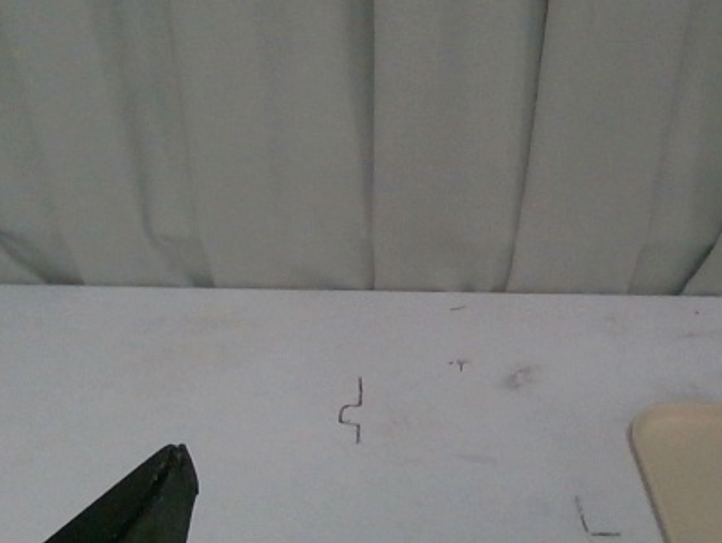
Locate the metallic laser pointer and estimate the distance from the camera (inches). Not in the image.
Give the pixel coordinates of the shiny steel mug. Shiny steel mug not found.
